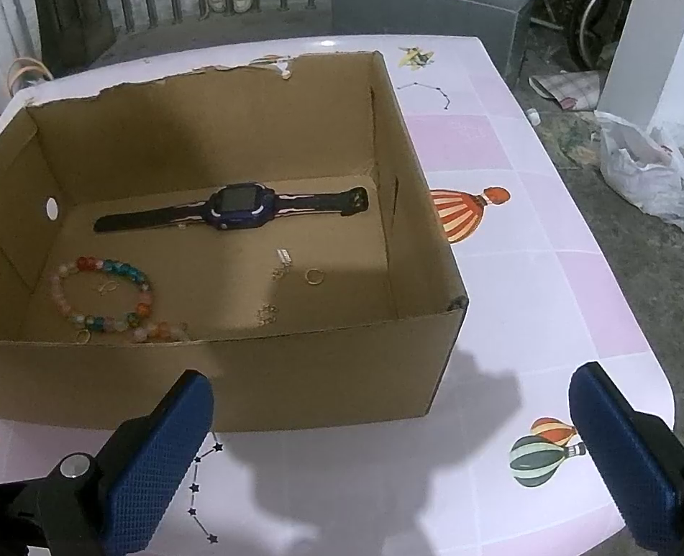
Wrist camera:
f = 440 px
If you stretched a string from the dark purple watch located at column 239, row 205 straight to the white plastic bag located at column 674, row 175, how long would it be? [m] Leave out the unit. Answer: 1.152
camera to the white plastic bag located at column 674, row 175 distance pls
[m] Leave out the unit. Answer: 0.918
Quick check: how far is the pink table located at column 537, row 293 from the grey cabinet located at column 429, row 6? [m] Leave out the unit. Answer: 1.012
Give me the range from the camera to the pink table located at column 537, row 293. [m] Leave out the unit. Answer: 0.287
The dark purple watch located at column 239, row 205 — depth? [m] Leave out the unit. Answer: 0.327
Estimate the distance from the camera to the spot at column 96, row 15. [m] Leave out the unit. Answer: 1.808
